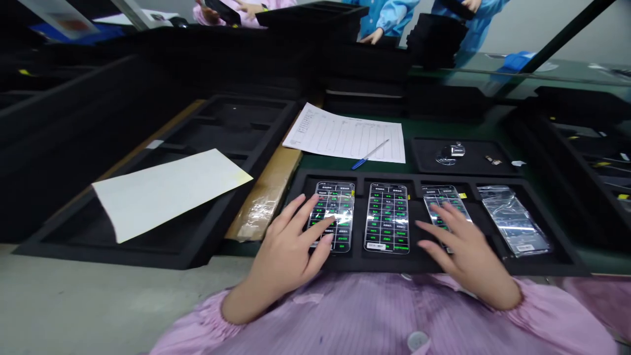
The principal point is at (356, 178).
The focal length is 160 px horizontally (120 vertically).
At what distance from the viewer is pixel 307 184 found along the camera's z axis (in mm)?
326

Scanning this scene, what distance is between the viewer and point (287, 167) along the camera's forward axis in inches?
13.32

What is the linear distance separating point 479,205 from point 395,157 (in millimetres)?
222

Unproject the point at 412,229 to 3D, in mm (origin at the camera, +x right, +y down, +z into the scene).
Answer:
(99, 121, 278)

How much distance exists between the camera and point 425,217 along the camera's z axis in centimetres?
28.9

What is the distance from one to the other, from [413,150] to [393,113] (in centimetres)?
19.7

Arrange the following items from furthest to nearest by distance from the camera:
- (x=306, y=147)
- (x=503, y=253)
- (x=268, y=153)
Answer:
(x=306, y=147), (x=268, y=153), (x=503, y=253)

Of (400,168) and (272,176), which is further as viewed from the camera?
(400,168)

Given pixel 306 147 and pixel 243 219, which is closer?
pixel 243 219

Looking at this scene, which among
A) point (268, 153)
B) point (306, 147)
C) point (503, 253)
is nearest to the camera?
point (503, 253)

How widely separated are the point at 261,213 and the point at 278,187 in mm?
66

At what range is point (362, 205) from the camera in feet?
0.975

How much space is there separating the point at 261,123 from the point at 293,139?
87 millimetres

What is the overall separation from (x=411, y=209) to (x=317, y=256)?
0.194 metres

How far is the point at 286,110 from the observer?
1.305 feet

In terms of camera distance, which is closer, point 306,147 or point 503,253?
point 503,253

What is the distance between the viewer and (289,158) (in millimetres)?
351

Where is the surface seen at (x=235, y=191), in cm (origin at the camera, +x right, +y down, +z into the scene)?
(-20.4, 3.1, 26.4)

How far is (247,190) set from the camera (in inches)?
11.34

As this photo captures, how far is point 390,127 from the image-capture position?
47.2cm

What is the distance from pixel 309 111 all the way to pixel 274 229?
40.9cm

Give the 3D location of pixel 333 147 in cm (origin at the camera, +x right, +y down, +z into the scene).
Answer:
(-5.8, -10.0, 39.5)

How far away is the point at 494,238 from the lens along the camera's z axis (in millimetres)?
264
